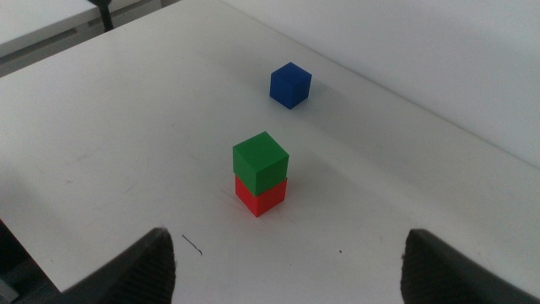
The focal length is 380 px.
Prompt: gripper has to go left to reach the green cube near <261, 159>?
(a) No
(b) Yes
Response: (b)

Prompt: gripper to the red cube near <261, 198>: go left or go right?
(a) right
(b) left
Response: (b)

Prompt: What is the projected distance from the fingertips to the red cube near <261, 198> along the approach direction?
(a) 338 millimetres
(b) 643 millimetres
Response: (a)

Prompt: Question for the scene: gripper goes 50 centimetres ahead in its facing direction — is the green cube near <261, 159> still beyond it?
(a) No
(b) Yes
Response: (a)

